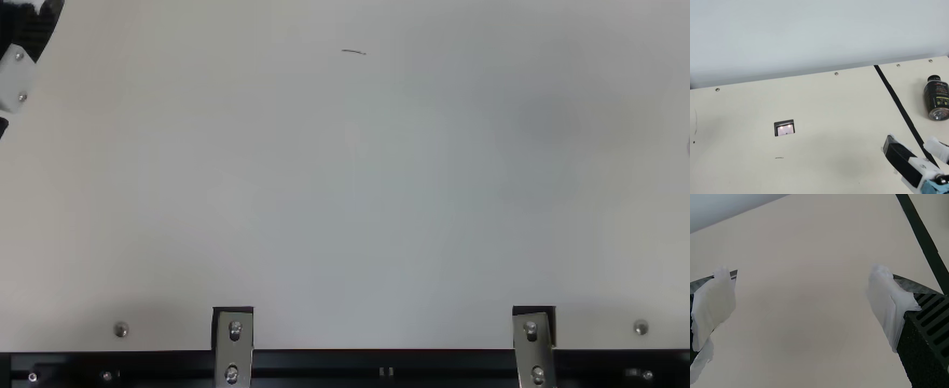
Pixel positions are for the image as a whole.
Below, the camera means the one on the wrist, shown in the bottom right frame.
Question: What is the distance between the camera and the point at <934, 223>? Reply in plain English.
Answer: The point at <934, 223> lies at roughly 36.0 centimetres from the camera.

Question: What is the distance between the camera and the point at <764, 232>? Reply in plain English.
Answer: The point at <764, 232> lies at roughly 49.9 centimetres from the camera.

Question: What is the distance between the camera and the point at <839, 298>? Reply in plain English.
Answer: The point at <839, 298> lies at roughly 35.3 centimetres from the camera.

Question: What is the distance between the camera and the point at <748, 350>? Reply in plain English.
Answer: The point at <748, 350> lies at roughly 36.3 centimetres from the camera.

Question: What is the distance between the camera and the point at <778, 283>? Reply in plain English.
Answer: The point at <778, 283> lies at roughly 41.0 centimetres from the camera.

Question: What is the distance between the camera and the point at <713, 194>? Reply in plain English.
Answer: The point at <713, 194> lies at roughly 57.5 centimetres from the camera.

